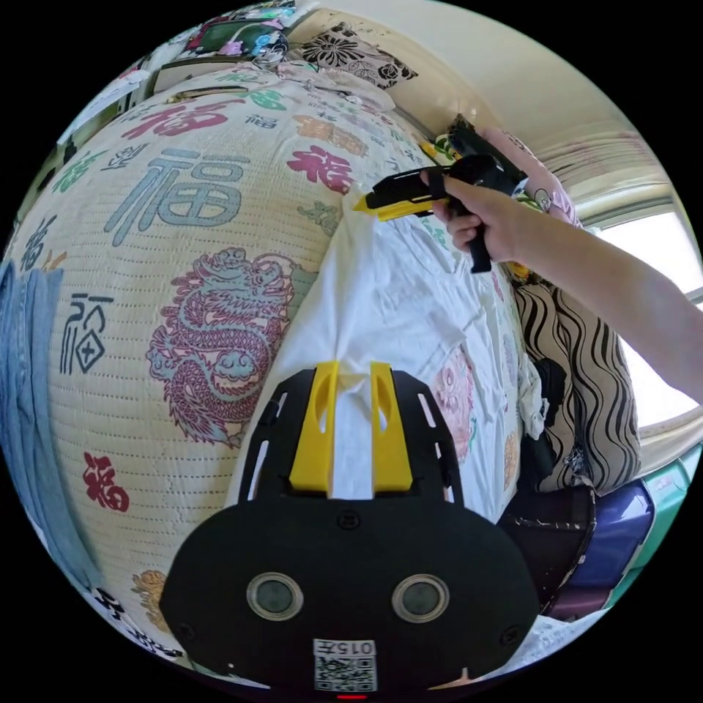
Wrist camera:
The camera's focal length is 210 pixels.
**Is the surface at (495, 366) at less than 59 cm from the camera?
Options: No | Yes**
Yes

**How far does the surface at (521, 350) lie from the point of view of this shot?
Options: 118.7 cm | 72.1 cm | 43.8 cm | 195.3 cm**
72.1 cm

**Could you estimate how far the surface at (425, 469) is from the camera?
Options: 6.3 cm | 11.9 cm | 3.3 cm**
6.3 cm

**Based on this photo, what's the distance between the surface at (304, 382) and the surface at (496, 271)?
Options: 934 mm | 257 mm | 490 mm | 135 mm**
934 mm

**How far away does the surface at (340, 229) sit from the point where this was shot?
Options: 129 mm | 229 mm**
229 mm

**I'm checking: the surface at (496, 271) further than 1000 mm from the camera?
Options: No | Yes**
No

